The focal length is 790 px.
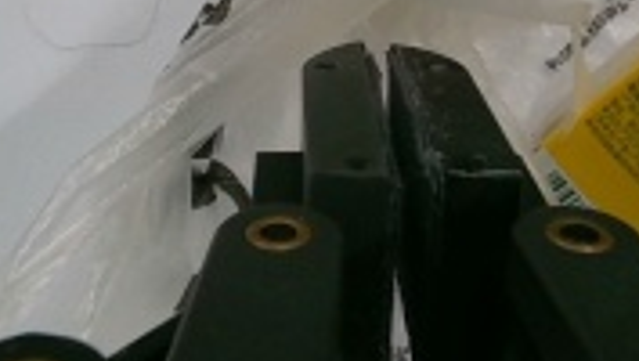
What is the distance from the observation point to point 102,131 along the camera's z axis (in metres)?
0.155

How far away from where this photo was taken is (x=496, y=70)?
181mm

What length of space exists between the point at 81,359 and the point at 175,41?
0.371 feet

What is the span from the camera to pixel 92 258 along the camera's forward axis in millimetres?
144

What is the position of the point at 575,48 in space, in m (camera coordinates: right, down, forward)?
(0.062, -0.032, 0.188)

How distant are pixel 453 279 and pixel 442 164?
12mm

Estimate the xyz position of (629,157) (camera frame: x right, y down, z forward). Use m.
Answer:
(0.052, -0.004, 0.132)

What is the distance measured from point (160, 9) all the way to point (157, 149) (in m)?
0.035

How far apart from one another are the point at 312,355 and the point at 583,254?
28mm

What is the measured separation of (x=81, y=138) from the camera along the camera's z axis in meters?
0.154

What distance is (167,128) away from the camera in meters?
0.156

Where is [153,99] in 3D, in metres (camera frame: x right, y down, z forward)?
(-0.034, -0.017, 0.158)

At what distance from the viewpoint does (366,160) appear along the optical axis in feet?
0.279

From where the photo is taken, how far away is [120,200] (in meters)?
0.148

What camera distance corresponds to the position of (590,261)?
0.071 metres

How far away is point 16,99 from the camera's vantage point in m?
0.154

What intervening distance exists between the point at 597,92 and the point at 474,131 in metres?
0.055
